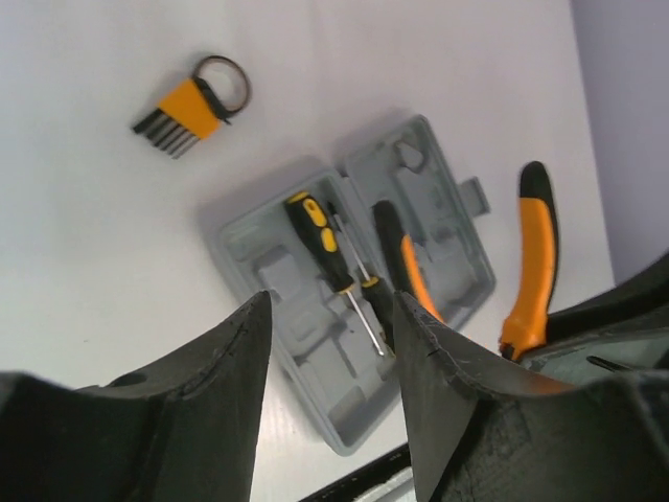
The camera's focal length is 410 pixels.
**Verify: pixel (78,297) has smaller depth from the camera than pixel (186,428). Return a boolean.**
False

**From where this photo was taken, how far away is pixel (252,154) (centimeters)? Round it.**
31 cm

**Compute the depth of pixel (630,197) in camera coordinates. Answer in centimeters. Round it.**
67 cm

**Pick the farther one: pixel (250,230) or pixel (486,267).**
Pixel (486,267)

**camera to pixel (212,268) distance pls
Answer in centimeters. Round it.**
28 cm

